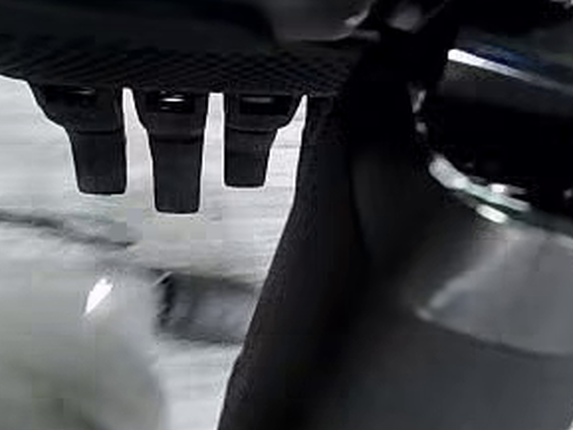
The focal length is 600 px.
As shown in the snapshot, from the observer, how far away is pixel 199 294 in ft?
1.86

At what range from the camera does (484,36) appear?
0.216 ft

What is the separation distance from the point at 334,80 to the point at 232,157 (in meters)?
0.09

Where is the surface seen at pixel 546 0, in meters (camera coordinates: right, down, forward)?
(0.028, -0.023, 0.066)

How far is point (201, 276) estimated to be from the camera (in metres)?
0.58

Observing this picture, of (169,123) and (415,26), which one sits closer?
(415,26)

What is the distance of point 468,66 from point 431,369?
35mm

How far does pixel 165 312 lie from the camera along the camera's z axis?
1.842 feet

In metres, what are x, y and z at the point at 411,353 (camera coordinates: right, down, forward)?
(0.015, 0.016, 0.073)

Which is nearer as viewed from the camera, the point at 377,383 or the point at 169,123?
the point at 377,383

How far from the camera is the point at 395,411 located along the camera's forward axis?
0.08 m

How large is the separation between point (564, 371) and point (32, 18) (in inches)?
2.92

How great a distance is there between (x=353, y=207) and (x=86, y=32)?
0.131 ft

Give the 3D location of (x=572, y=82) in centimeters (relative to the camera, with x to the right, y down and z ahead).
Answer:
(3.2, -1.5, 6.8)

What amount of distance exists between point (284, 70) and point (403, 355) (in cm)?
4.3

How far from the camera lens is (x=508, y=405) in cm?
7.3

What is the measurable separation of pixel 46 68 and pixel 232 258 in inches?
20.37

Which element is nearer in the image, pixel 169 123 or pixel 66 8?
pixel 66 8

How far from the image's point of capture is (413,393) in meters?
0.07

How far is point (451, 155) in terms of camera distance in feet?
0.22

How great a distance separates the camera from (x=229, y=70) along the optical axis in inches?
3.45
